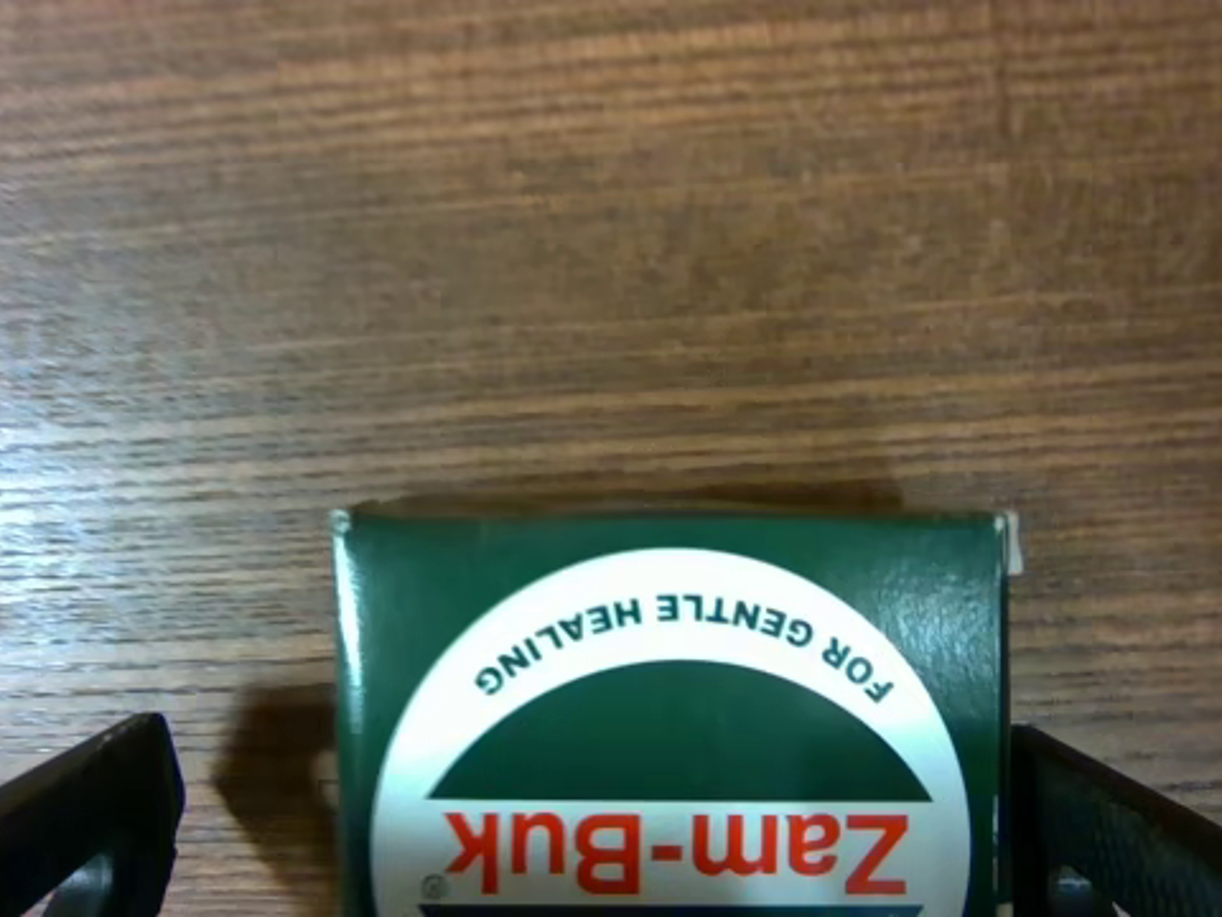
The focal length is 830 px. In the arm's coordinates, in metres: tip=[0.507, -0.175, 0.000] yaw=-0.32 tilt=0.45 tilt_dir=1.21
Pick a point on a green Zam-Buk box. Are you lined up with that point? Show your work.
Green Zam-Buk box: pixel (673, 701)
Spot straight below the gripper: (594, 758)
Offset right in the picture ≈ 0.007 m
Offset up in the picture ≈ 0.011 m
Picture right, in the arm's axes = (cos(yaw), sin(yaw)) = (cos(-0.32), sin(-0.32)) = (0.949, -0.315)
Picture up, in the arm's axes = (-sin(yaw), cos(yaw)) = (0.315, 0.949)
Move = offset right × picture right + offset up × picture up = 0.007 × (0.949, -0.315) + 0.011 × (0.315, 0.949) = (0.010, 0.008) m
New position = tip + move = (0.507, -0.175) + (0.010, 0.008) = (0.517, -0.167) m
Distance to move = √(0.010² + 0.008²) = 0.013 m
Lined up (within 0.02 m)? 0.013 < 0.02, so yes
